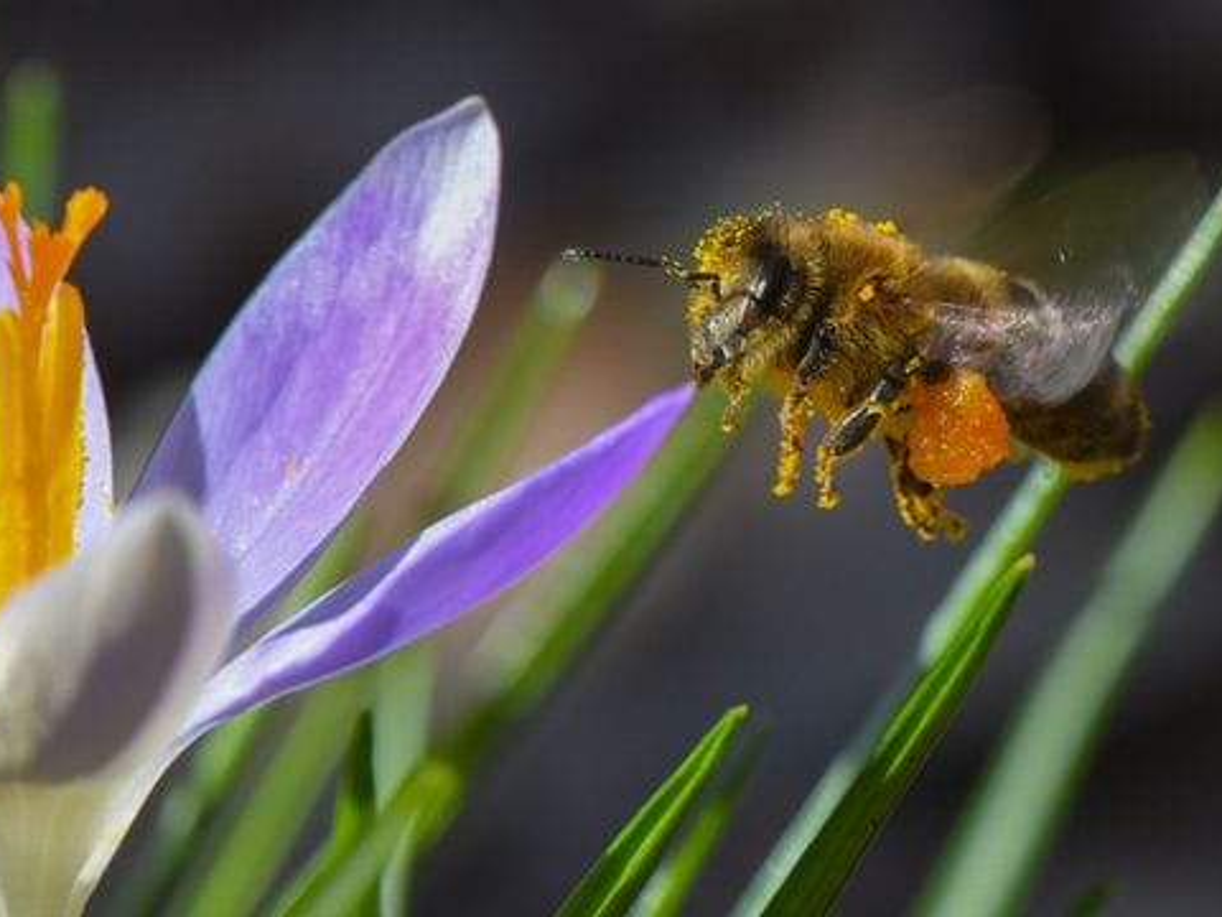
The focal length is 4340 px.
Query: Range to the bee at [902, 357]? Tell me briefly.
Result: Depth: 0.115 m.
